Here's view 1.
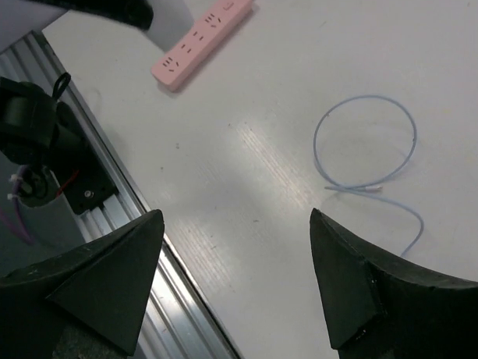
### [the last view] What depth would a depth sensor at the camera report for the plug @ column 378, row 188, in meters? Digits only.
0.388

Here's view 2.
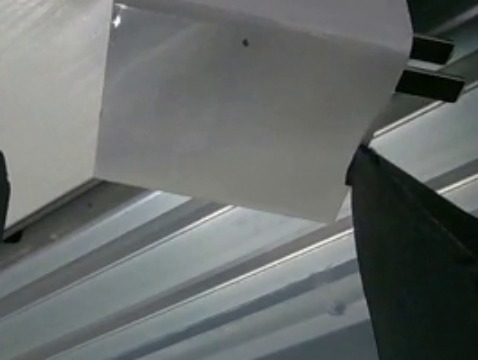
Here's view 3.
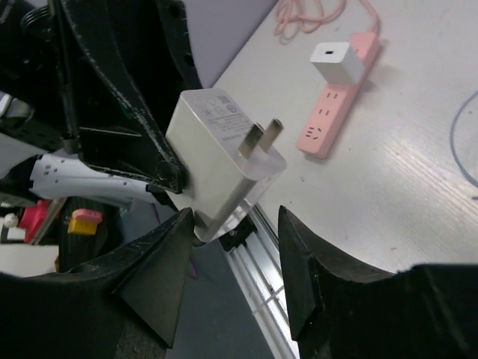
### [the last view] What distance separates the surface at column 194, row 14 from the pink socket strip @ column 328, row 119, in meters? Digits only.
0.390

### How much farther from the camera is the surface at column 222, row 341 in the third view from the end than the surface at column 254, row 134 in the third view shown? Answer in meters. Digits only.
0.253

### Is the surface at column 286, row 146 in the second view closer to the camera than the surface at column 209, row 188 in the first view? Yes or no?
Yes

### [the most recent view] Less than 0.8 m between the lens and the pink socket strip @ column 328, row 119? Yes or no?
Yes

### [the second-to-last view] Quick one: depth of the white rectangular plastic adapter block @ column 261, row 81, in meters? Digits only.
0.135

